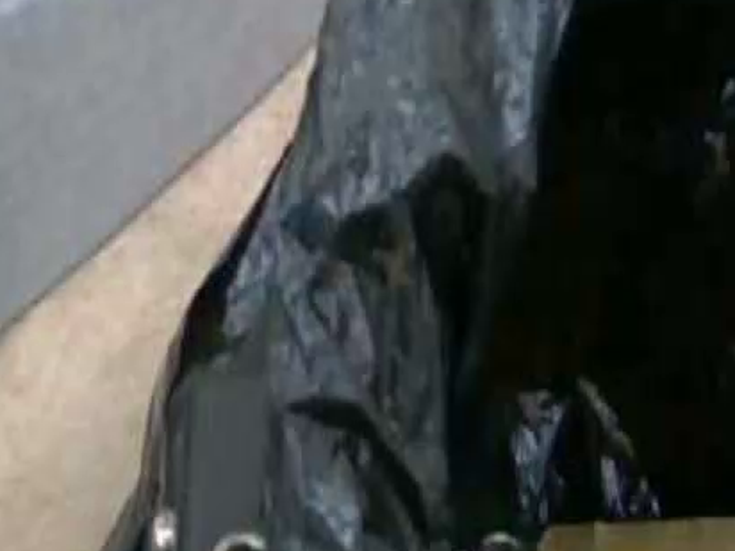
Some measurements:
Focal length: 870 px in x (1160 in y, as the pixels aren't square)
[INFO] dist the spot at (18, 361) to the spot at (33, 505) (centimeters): 8.6
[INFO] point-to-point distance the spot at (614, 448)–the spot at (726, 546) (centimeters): 3.2
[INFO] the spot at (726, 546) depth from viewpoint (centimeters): 23.2
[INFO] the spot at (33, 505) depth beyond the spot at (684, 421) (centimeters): 25.2
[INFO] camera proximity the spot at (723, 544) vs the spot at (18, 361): spot at (723, 544)
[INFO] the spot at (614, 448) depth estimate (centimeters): 24.2
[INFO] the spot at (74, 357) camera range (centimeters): 55.1
